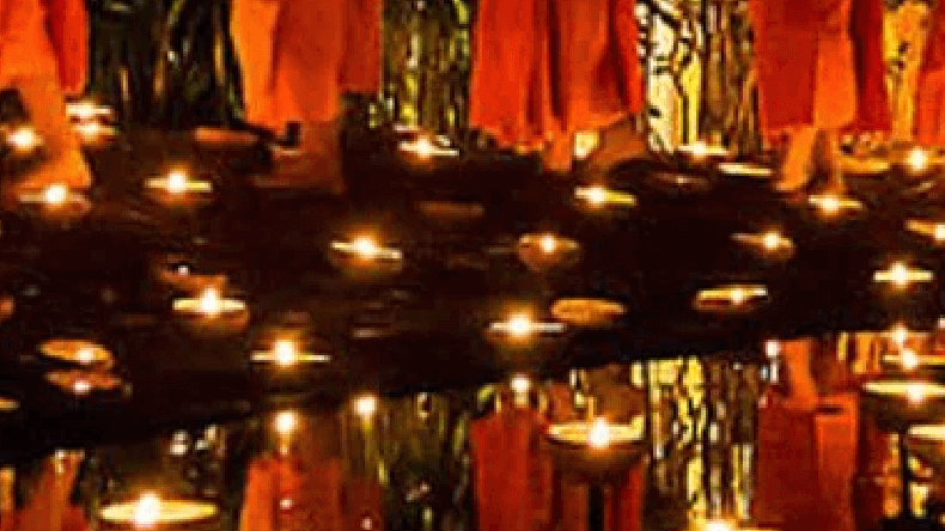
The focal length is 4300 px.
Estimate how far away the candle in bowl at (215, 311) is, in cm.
883.6
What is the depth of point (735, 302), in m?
9.625
